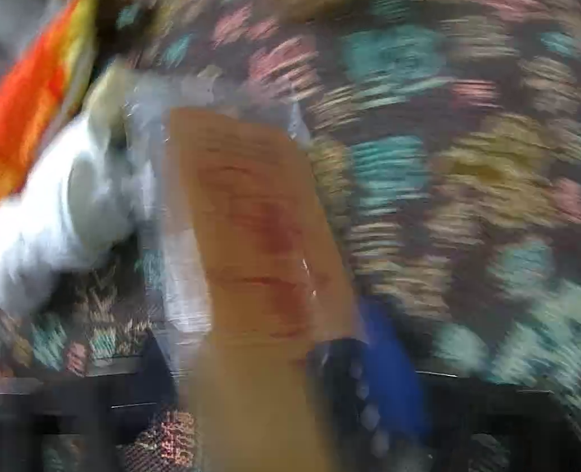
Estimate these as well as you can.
Prompt: the surface at 428,92 or the surface at 264,77 nearer to camera
Response: The surface at 428,92.

Prompt: Find the distance between the surface at 487,200 and the camera. [centimetres]
Response: About 13.8 cm.

Prompt: Depth ordering question: the surface at 538,359 in front of the surface at 305,14 relative to the camera?
Response: Yes.

Prompt: Out of the surface at 452,189 and the surface at 8,39, which one is the farther away?
Response: The surface at 8,39.

